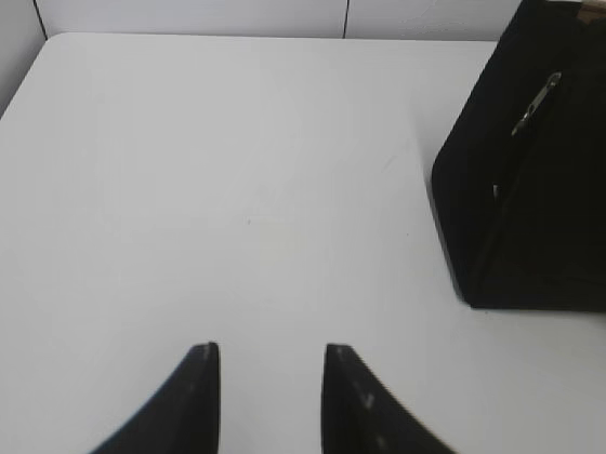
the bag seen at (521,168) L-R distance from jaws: right 6.0 inches
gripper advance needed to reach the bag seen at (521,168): 8.6 inches
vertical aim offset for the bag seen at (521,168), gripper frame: up 0.1 inches
